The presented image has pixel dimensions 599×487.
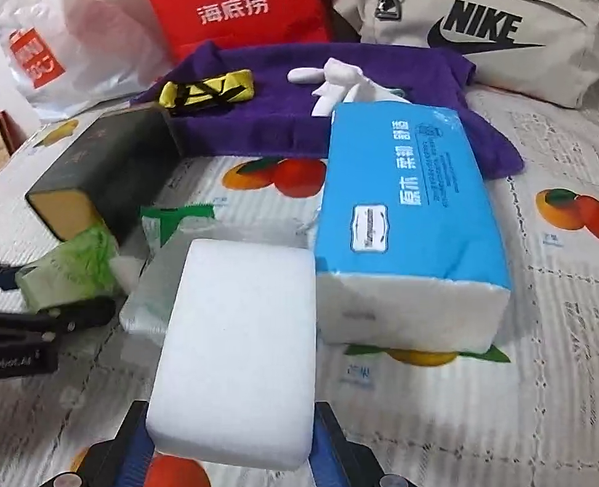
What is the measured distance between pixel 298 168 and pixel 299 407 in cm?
22.5

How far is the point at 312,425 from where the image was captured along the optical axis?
10.2 centimetres

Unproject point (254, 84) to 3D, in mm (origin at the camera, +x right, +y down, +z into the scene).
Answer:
(-47, -196, 431)

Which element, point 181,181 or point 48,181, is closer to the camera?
point 48,181

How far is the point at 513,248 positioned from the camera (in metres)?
0.218

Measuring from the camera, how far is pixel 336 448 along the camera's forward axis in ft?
0.282

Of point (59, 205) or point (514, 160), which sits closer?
point (59, 205)

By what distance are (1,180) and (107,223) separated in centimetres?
35.0

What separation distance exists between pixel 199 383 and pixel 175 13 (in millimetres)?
525

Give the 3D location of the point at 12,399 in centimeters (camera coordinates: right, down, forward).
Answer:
(-18.6, 9.6, 17.8)

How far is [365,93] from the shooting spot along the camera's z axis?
0.304 meters

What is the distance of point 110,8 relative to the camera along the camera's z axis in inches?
16.69

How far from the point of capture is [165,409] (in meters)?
0.097

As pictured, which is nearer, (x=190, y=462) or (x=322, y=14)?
(x=190, y=462)

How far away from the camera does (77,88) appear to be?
0.453 metres

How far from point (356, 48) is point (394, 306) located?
36.5cm

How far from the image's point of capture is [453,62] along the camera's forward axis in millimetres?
362
